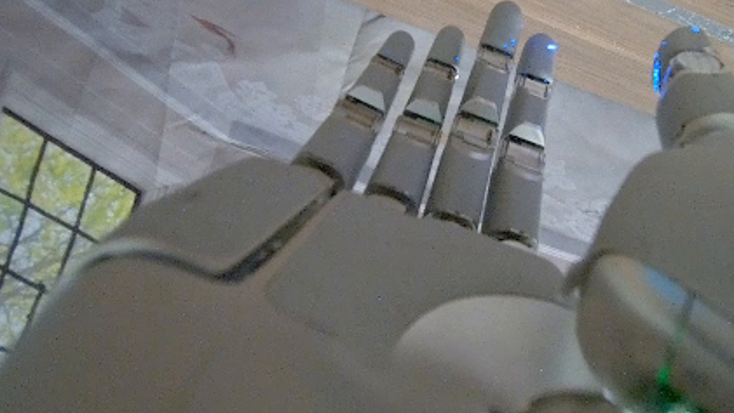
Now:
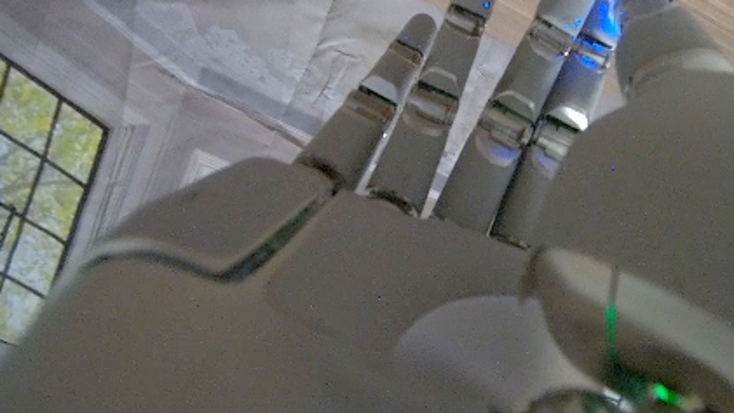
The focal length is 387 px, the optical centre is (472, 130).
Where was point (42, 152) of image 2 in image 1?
[74, 223]
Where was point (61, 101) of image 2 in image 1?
[95, 170]
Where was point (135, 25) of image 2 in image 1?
[168, 87]
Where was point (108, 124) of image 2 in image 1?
[141, 187]
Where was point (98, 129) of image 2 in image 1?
[131, 193]
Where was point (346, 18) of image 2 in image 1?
[367, 60]
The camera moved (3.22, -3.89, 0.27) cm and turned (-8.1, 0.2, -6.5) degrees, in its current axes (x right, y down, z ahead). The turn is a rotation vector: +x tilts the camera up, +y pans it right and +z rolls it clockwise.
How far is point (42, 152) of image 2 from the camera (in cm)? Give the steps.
Match in image 1: (74, 223)
Lens distortion: small
Without the rotation = (74, 223) rotated by (8.1, -0.2, 6.5) degrees = (73, 122)
Disparity in x = 73 - 42 = 31 px
Pixels from centre = 73 - 472 = -399 px
Depth = (focal length × move right - pixels from centre × move ahead) / disparity = (387 × 3.22 - (-399) × 0.27) / 31 = (1246.14 - (-107.73)) / 31 = 1353.87 / 31 = 43.7 cm
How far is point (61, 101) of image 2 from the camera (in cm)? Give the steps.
Match in image 1: (95, 170)
Lens distortion: small
Without the rotation = (95, 170) rotated by (8.1, -0.2, 6.5) degrees = (92, 72)
Disparity in x = 92 - 61 = 31 px
Pixels from centre = 92 - 472 = -380 px
Depth = (focal length × move right - pixels from centre × move ahead) / disparity = (387 × 3.22 - (-380) × 0.27) / 31 = (1246.14 - (-102.6)) / 31 = 1348.74 / 31 = 43.5 cm
